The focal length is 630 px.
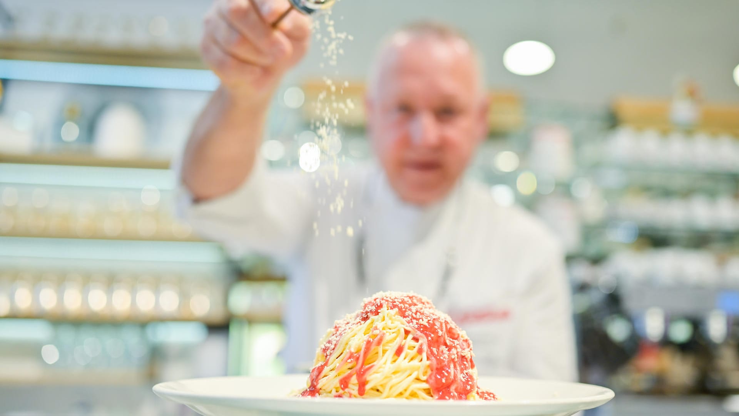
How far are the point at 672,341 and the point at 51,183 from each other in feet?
12.6

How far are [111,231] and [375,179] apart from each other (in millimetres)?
2177

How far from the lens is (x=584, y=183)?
151 inches

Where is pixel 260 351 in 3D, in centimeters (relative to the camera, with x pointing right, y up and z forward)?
(-61, -81, 354)

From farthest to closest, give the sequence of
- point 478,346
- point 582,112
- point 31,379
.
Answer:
point 582,112 > point 31,379 > point 478,346

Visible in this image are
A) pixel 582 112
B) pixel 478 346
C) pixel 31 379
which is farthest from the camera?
pixel 582 112

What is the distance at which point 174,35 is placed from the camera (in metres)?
3.85

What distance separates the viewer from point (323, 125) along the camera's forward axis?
862 mm

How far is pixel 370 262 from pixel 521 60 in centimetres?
318

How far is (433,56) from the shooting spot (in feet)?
5.56

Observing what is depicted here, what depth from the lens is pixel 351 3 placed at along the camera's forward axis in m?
4.66

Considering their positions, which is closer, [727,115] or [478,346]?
[478,346]

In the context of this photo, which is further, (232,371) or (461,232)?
(232,371)

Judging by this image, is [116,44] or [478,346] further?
[116,44]

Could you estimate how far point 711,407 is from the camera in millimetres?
3471

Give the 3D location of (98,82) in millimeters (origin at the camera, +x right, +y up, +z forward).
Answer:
(-1667, 773, 3867)

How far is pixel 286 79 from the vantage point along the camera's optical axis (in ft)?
12.6

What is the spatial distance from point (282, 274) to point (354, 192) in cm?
178

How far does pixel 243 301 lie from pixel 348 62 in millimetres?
1977

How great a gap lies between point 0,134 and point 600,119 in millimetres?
3597

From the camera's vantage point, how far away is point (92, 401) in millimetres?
3807

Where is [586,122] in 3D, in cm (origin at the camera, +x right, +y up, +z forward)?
(140, 55, 405)

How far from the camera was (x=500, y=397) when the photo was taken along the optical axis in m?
0.78
